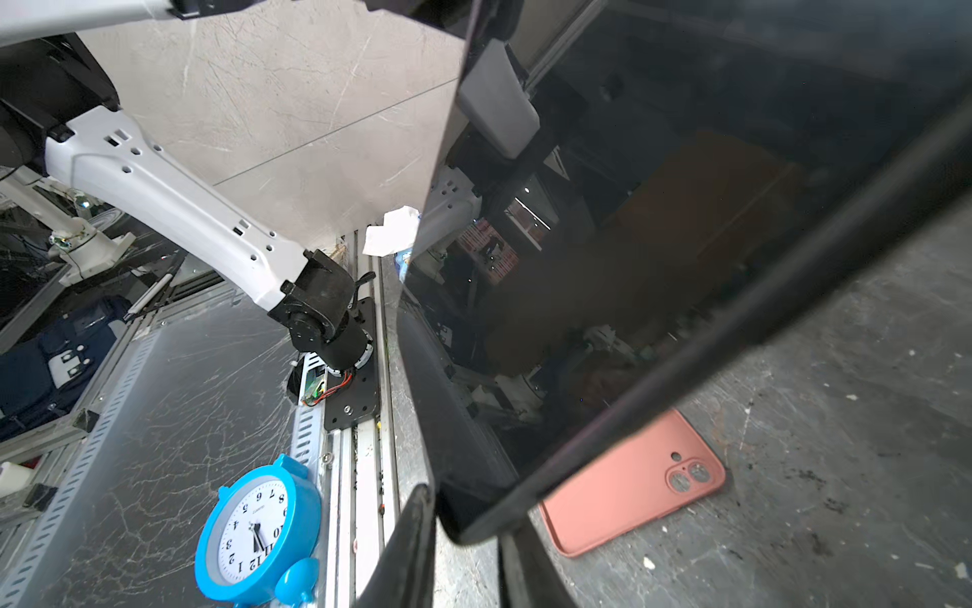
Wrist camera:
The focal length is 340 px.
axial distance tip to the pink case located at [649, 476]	13.9 cm
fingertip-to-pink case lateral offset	right: 15.4 cm
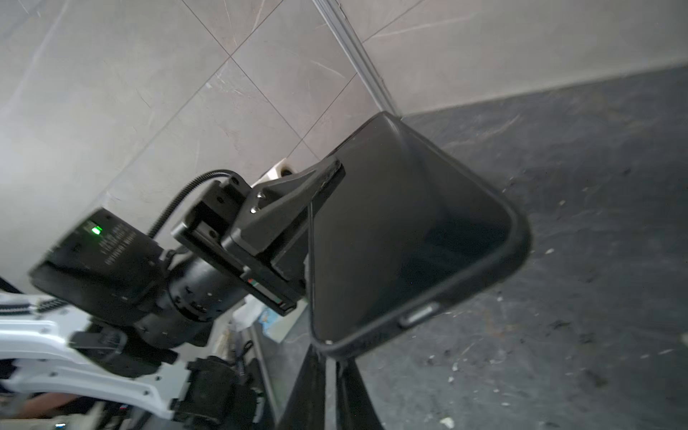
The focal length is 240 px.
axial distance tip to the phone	1.1 cm
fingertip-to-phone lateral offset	right: 1.7 cm
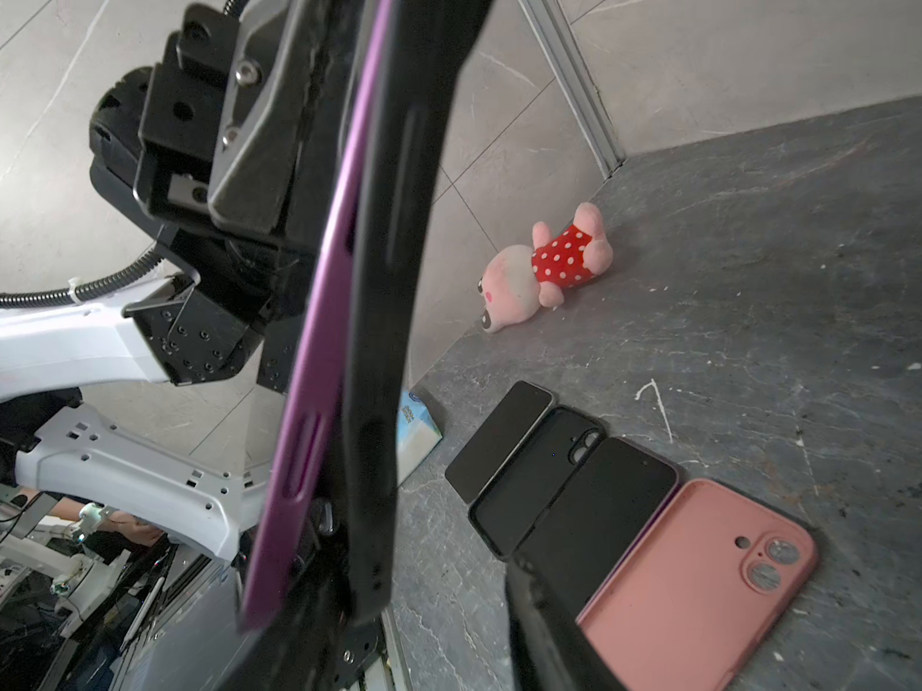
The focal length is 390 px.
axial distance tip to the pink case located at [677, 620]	8.3 cm
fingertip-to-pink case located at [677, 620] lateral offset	right: 15.6 cm
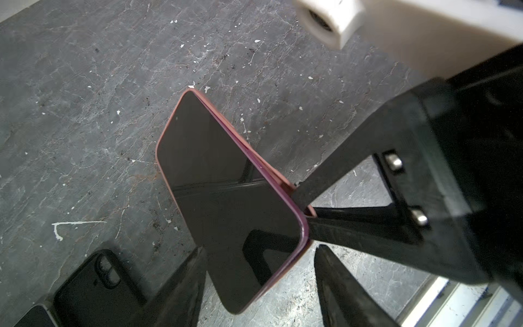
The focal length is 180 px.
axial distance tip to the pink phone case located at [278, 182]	3.0 cm
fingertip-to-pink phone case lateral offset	right: 1.1 cm
